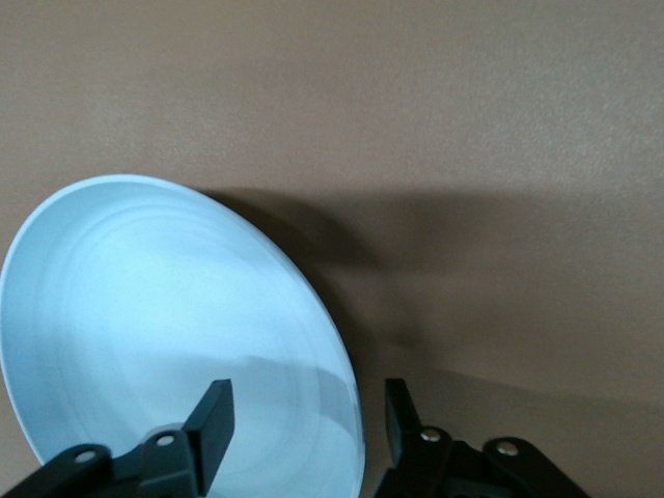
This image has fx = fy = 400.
Estimate the distance from the camera to the blue plate at x=175, y=332.
(1) 0.382 m
(2) 0.203 m
(3) 0.108 m
(4) 0.057 m
=> 2
Determine the distance from the blue plate at x=175, y=332 to the spot at x=395, y=51.
(1) 0.165 m
(2) 0.310 m
(3) 0.582 m
(4) 0.088 m
=> 1
How far is the spot at x=278, y=267 from me, looking through this camera?
(1) 0.175 m
(2) 0.255 m
=> 1
If I'm looking through this camera, how far away is the spot at x=301, y=357?
(1) 0.089 m
(2) 0.180 m
=> 2
Using depth, how far is the spot at x=278, y=267 from the spot at x=301, y=357?
(1) 0.136 m
(2) 0.076 m
(3) 0.042 m
=> 3
Can you estimate how far the spot at x=21, y=113 is from the spot at x=10, y=195?
(1) 0.049 m
(2) 0.023 m
=> 1
